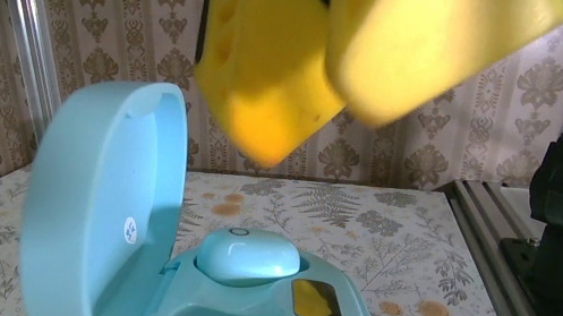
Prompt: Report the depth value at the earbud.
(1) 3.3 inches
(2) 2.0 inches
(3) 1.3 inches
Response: (1) 3.3 inches

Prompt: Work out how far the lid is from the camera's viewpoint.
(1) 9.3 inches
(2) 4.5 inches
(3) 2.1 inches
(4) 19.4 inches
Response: (3) 2.1 inches

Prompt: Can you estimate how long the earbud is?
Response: 0.8 inches

